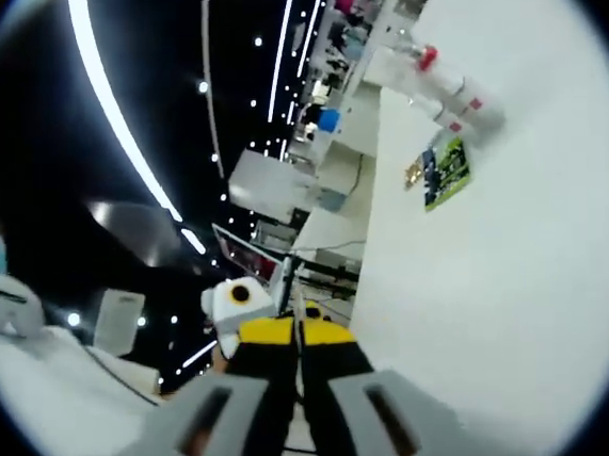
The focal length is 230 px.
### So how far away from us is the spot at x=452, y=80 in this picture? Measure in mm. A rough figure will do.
174 mm

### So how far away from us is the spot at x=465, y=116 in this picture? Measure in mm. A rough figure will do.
206 mm

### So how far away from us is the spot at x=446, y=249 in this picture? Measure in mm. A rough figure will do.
265 mm

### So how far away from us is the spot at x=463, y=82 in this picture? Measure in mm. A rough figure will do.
168 mm

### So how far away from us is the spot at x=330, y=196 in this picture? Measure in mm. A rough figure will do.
4320 mm

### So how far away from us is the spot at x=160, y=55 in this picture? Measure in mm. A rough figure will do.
1512 mm

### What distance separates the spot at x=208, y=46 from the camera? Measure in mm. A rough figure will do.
1893 mm

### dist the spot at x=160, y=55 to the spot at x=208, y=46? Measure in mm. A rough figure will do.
662 mm

